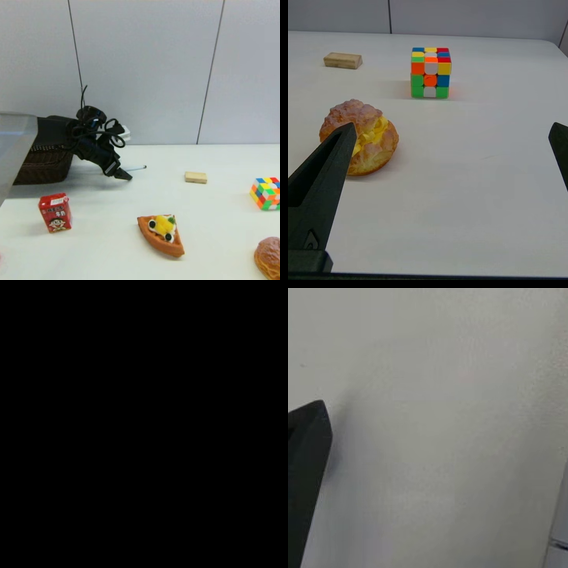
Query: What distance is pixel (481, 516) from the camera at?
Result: Looks like 0.133 meters.
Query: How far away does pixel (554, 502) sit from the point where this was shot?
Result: It's 0.130 meters away.
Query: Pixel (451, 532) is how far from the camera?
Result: The camera is 0.134 meters from pixel (451, 532).
